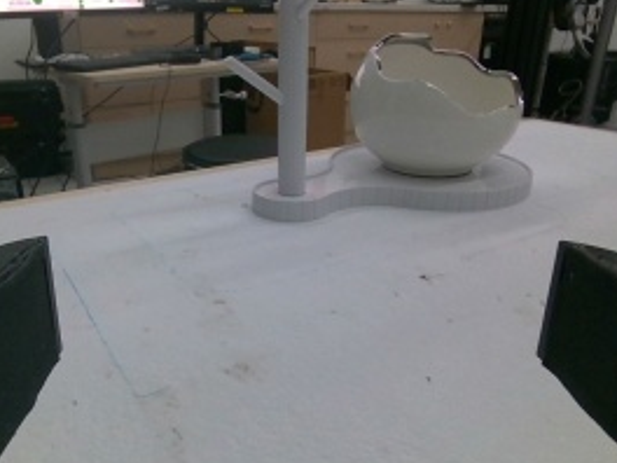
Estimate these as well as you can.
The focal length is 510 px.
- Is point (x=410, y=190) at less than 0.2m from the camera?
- nope
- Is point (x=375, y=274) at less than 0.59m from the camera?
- yep
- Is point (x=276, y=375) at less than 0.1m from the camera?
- nope
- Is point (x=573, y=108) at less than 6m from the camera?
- yep
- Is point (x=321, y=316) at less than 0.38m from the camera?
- yep
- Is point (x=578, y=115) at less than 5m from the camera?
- yep
